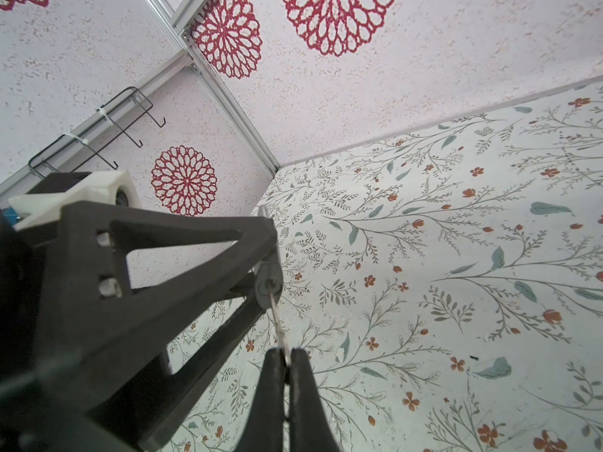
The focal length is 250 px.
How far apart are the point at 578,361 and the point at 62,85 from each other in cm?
79.5

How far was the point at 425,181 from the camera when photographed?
416 mm

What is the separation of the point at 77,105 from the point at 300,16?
47.0 cm

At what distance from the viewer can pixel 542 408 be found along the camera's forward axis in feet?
0.68

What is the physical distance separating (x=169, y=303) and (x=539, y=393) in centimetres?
28.1

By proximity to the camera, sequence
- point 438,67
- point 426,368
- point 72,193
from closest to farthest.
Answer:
point 72,193 → point 426,368 → point 438,67

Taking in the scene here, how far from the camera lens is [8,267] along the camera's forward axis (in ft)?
0.21

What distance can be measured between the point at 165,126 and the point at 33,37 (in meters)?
0.25

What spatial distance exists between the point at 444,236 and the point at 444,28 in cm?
33.3

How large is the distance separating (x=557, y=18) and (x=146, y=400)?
0.60 m

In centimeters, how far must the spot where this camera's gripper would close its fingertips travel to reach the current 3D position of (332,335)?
25.7

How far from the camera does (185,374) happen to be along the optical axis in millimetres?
103

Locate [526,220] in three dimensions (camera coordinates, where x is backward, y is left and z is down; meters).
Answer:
(-0.297, -0.250, -0.006)

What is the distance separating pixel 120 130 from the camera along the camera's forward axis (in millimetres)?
506

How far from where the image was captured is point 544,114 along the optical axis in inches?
14.73

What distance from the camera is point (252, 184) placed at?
788mm

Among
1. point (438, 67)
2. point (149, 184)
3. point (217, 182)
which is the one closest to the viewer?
point (438, 67)

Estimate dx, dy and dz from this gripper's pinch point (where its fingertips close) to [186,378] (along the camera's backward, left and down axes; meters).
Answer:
(-0.007, 0.040, 0.010)

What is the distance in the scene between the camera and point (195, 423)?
36.0 centimetres

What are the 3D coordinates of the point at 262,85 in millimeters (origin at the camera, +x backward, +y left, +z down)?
(-639, 103, -338)

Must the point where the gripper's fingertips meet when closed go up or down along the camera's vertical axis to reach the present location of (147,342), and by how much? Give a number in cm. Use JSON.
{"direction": "up", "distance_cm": 1.7}

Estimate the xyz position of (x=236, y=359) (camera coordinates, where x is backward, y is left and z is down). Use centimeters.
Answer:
(-39.3, 10.2, 19.5)

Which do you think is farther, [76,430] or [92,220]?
[92,220]

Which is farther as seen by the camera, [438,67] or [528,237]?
[438,67]

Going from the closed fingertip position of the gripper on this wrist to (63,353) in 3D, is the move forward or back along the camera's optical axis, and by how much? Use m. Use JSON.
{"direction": "back", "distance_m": 0.041}

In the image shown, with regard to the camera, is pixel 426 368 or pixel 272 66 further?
pixel 272 66

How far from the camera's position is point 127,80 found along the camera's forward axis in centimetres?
53.4
